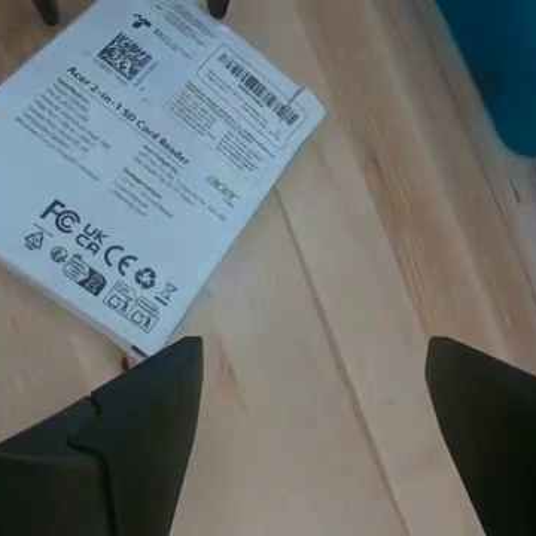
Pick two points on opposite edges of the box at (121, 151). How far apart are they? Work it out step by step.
True span ~ 8.0 cm
Edge pixels: (12, 76), (239, 233)
Span in the image = sqrt((239 - 12)**2 + (233 - 76)**2) = 276 px
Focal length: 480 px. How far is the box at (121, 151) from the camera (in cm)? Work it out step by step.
Depth = focal length * true span / span in the image = 480 * 8.0 / 276 = 13.9 cm
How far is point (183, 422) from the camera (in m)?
0.090
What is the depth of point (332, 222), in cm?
19.7
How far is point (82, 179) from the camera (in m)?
0.140
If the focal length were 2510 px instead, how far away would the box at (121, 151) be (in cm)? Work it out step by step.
Depth = focal length * true span / span in the image = 2510 * 8.0 / 276 = 72.8 cm
